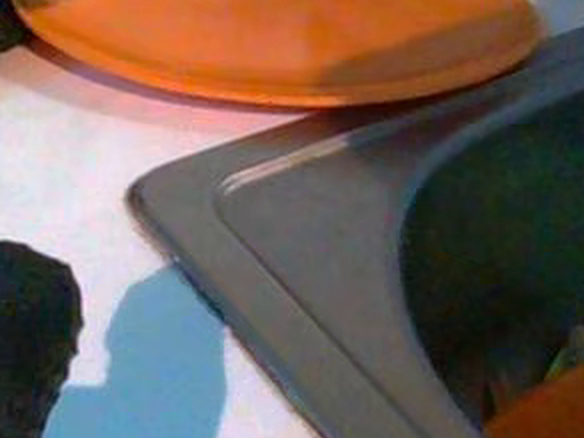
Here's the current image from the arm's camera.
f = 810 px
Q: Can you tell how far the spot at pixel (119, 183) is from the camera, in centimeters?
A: The spot at pixel (119, 183) sits about 27.6 cm away.
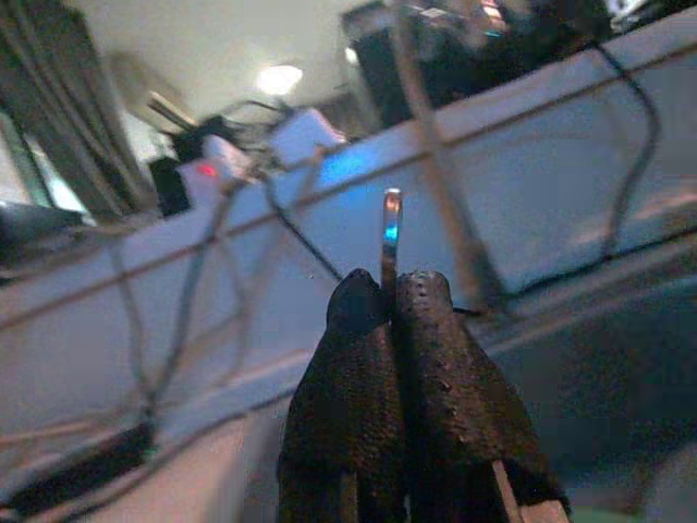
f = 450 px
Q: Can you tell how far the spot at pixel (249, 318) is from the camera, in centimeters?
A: The spot at pixel (249, 318) sits about 48.1 cm away.
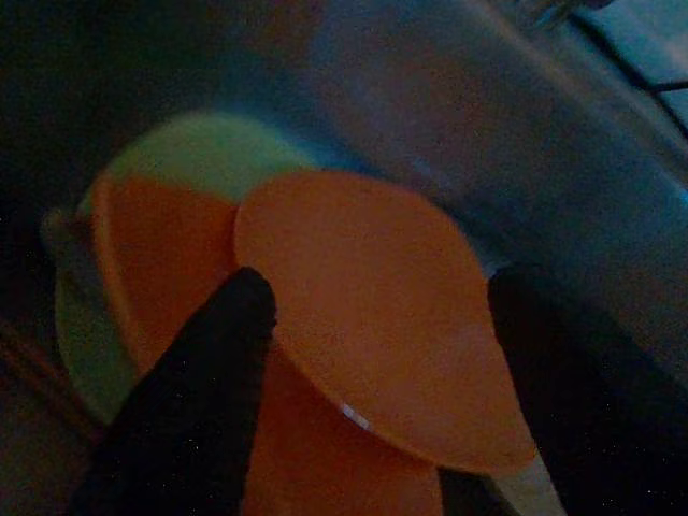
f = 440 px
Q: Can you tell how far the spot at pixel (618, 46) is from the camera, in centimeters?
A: The spot at pixel (618, 46) sits about 33.2 cm away.
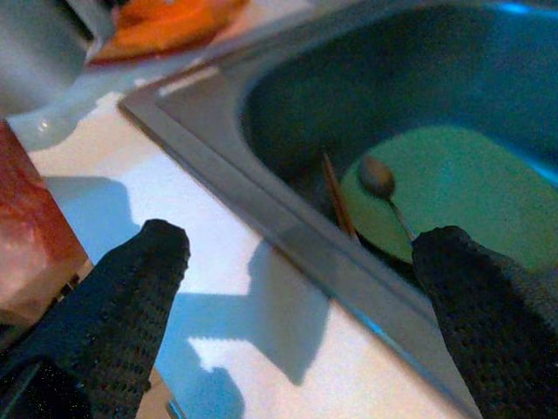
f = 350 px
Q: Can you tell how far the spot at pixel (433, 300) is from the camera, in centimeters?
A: The spot at pixel (433, 300) sits about 9.2 cm away.
